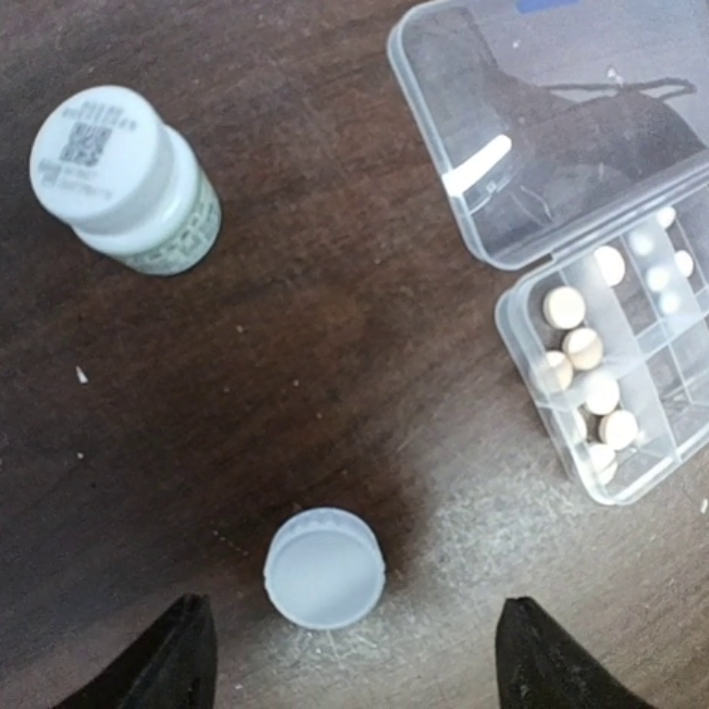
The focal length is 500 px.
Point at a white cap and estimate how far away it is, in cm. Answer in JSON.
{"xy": [324, 573], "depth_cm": 11.3}
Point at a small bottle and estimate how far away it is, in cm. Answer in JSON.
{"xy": [115, 172], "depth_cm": 7.3}
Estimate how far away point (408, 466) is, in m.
0.128
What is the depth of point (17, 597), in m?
0.118
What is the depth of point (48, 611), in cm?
11.9
